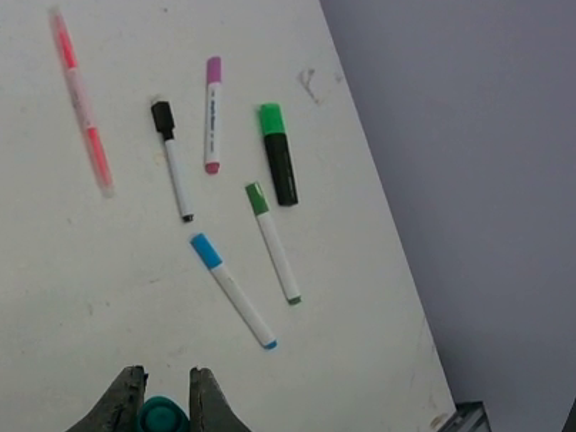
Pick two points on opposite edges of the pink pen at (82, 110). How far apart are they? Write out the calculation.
Actual span ≈ 15.4 cm
Edges: (52, 9), (109, 196)
Span in pixels = sqrt((109 - 52)^2 + (196 - 9)^2) = 195 px
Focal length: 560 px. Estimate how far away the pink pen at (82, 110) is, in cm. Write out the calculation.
Depth = focal length * actual span / span in pixels = 560 * 15.4 / 195 = 44.2 cm
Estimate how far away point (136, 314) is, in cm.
41.9
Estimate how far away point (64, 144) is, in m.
0.411
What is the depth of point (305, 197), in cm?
59.3
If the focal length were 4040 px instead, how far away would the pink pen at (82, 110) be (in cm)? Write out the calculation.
Depth = focal length * actual span / span in pixels = 4040 * 15.4 / 195 = 319.1 cm
